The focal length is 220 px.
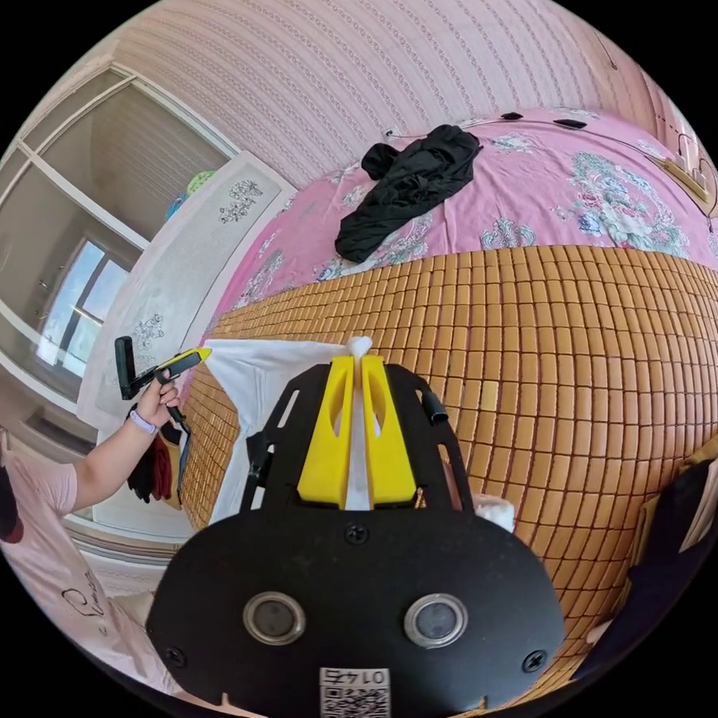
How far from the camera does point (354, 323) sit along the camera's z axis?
415mm

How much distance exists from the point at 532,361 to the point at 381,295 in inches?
10.77

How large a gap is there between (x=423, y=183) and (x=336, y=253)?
28.7cm

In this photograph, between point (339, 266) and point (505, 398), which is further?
point (339, 266)

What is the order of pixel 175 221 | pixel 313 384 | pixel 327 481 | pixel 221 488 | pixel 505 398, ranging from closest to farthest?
pixel 327 481 < pixel 313 384 < pixel 505 398 < pixel 221 488 < pixel 175 221

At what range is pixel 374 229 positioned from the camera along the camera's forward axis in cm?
45.6

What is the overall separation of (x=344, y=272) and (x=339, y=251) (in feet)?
0.216

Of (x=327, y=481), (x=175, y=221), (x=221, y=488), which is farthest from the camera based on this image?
(x=175, y=221)

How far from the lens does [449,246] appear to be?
0.357 m

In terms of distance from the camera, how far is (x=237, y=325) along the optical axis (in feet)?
2.527

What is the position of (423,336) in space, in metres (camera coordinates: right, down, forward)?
(0.093, -0.032, 0.314)

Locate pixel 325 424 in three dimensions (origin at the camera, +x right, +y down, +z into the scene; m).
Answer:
(-0.012, 0.023, 0.078)

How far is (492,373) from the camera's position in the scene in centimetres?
24.1

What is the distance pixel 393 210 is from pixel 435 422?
1.653 ft

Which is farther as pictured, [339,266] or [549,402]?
[339,266]

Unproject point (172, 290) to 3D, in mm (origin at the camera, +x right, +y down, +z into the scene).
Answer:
(-889, -322, 828)

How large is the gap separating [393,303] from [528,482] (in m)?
0.326

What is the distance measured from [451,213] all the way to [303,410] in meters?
0.489

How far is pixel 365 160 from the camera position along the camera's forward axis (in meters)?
0.621

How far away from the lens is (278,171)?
1.151m

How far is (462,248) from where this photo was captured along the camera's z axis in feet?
1.116

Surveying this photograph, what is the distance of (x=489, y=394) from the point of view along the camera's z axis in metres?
0.234
